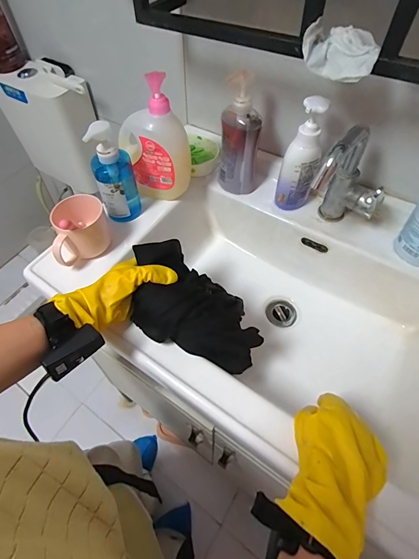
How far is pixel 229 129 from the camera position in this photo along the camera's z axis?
0.593m

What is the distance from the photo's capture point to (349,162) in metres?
0.554

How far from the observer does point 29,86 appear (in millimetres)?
906

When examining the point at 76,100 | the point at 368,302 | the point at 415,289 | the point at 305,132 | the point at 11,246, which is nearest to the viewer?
the point at 305,132

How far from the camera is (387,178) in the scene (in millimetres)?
610

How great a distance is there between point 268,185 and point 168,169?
22.9 cm

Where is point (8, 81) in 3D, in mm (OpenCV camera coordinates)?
(-621, -612, 927)

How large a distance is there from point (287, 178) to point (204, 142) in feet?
0.818

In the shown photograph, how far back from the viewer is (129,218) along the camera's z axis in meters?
0.653

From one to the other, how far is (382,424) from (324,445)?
21.7 centimetres

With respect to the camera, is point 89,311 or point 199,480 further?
point 199,480

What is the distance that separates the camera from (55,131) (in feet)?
3.250

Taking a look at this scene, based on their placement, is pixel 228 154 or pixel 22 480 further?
pixel 228 154

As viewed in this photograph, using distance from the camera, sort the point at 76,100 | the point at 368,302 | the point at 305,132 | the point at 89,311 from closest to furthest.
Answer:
the point at 89,311 < the point at 305,132 < the point at 368,302 < the point at 76,100

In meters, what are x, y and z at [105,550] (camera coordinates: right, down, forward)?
(-0.084, 0.211, 0.287)

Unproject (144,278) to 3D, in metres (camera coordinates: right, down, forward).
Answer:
(-0.095, -0.005, 0.476)

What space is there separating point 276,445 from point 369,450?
0.104m

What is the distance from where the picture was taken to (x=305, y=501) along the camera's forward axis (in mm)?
344

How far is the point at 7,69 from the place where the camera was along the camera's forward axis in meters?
0.938

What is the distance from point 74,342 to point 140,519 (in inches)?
8.27

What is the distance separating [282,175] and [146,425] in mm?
1028

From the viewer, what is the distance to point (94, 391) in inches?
51.39
